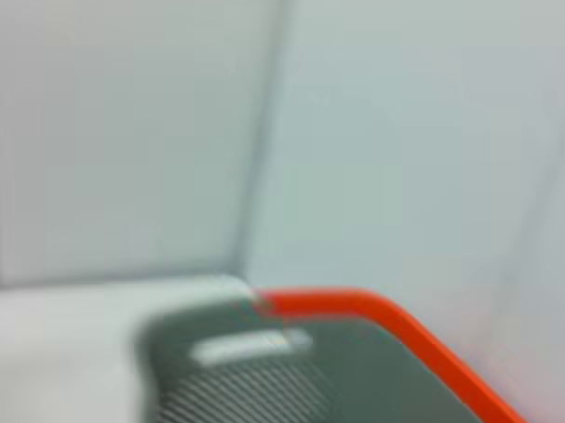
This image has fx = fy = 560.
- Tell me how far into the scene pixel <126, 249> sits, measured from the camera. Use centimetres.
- Roughly 73.9 cm.
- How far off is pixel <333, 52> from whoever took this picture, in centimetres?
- I'd estimate 63.7 cm.
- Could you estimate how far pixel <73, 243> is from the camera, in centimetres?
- It's about 70.1 cm away.
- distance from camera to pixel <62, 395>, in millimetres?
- That's 576 mm.
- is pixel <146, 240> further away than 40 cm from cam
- Yep
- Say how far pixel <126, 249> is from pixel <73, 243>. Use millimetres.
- Somewhere around 67 mm.
